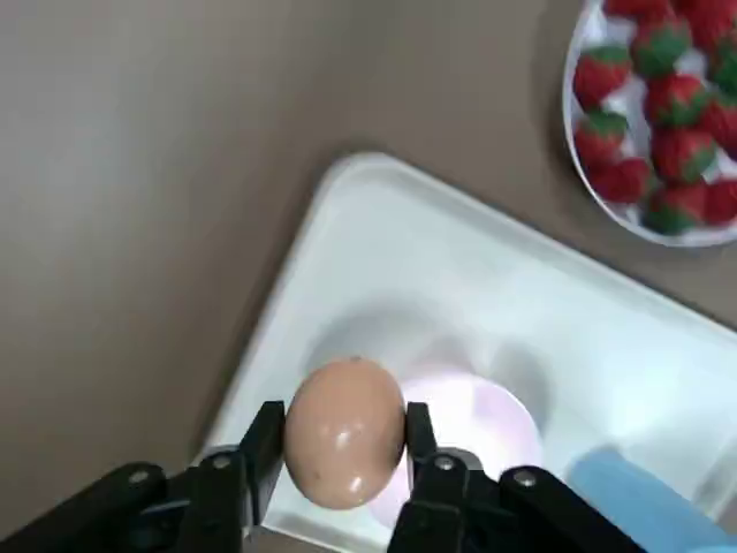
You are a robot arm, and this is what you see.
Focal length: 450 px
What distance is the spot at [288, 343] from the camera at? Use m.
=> 0.300 m.
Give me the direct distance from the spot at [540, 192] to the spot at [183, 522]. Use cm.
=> 27.8 cm.
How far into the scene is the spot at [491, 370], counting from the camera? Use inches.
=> 12.5 in.
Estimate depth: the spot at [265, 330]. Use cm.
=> 29.6 cm.
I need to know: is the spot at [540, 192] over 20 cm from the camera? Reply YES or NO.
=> YES.
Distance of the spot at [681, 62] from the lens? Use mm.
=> 266 mm.
